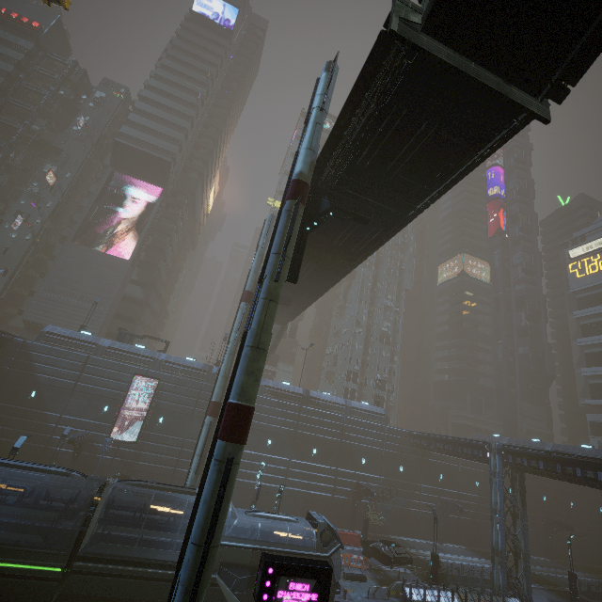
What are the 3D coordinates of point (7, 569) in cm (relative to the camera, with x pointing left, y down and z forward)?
(1316, 1206, 1352)

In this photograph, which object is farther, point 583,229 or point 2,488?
point 583,229

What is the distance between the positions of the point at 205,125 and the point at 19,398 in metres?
57.1

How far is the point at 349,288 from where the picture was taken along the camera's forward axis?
66.0 m

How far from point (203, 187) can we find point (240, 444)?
63119 millimetres

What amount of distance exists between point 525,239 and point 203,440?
86.6 meters

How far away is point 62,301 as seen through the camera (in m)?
42.1

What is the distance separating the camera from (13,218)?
44.6 metres

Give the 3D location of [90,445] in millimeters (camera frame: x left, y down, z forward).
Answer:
(20658, 14188, 29578)

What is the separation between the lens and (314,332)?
248ft

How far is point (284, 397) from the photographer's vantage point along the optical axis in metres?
37.3

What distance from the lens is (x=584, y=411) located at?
6944 cm

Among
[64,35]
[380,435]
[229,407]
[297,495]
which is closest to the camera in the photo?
[229,407]

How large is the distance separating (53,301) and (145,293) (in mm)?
11603

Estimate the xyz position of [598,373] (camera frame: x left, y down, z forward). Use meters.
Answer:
(-55.48, 13.59, 56.09)

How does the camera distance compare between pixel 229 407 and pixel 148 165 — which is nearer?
pixel 229 407

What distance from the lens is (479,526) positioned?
39562 millimetres

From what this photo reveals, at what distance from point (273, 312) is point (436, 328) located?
2967 inches

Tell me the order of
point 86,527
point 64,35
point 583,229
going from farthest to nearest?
point 583,229
point 64,35
point 86,527

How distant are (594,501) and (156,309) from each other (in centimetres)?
7852

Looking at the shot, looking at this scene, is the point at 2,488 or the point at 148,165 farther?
the point at 148,165

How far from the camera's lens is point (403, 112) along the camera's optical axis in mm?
10047

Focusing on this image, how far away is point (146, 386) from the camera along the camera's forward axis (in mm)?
32531
